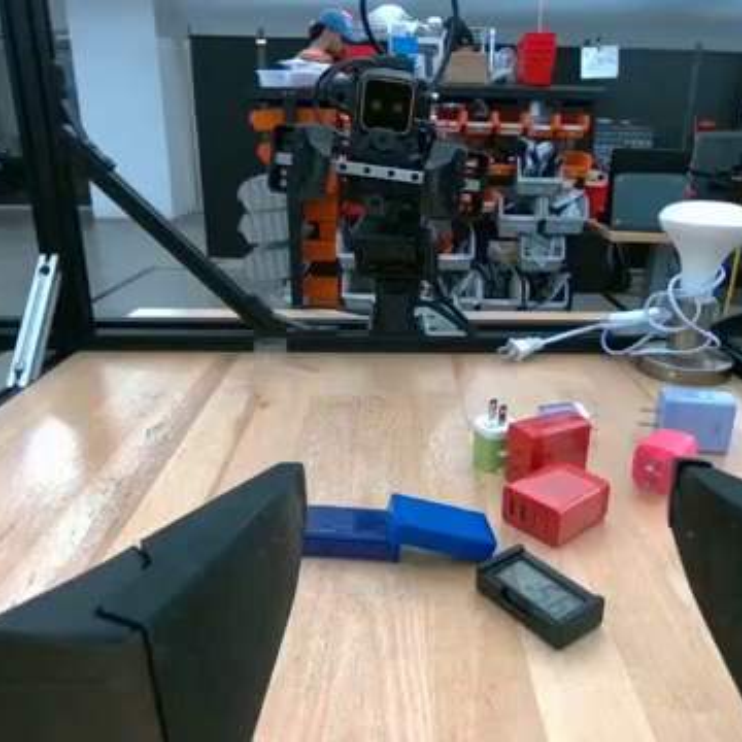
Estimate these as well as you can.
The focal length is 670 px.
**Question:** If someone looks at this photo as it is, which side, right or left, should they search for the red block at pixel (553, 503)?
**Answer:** Right.

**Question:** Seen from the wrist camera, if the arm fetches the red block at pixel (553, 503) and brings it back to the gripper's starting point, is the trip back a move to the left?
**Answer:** Yes.

